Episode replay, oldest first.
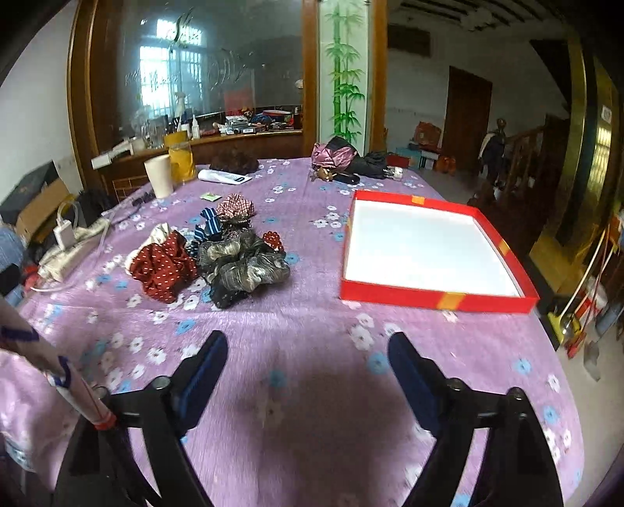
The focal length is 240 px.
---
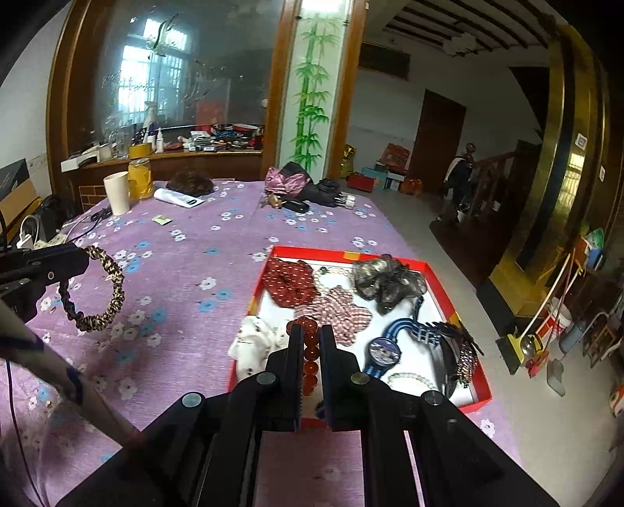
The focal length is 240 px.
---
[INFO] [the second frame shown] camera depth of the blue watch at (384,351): 9.4 in
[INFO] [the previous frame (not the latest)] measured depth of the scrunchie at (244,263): 8.9 in
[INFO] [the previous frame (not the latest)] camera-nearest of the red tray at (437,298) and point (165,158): the red tray at (437,298)
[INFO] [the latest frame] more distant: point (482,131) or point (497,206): point (482,131)
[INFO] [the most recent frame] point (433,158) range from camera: 148.5 in
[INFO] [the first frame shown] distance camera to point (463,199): 99.2 in
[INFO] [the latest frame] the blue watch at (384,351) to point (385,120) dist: 175.3 in
